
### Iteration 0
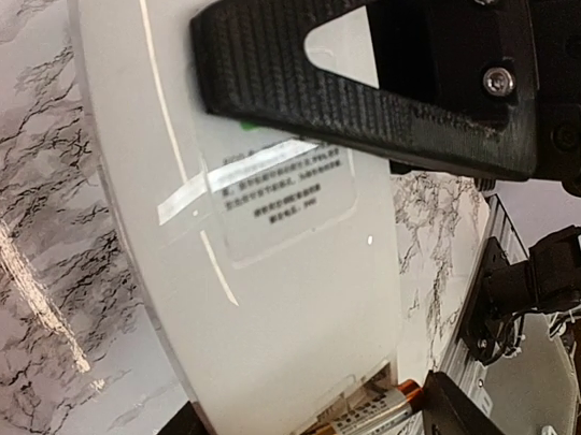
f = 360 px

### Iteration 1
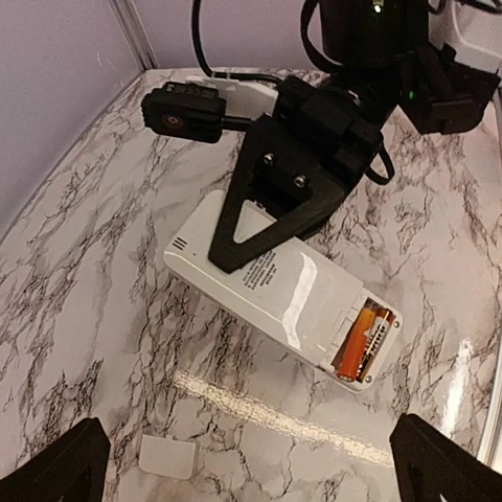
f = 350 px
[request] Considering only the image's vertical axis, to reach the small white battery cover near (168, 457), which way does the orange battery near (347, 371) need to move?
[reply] down
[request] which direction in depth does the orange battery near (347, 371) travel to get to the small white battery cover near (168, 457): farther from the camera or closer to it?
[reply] farther
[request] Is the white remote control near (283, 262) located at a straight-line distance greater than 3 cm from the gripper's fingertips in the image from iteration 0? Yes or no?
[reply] yes
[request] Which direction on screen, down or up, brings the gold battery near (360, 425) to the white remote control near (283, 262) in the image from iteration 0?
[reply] up
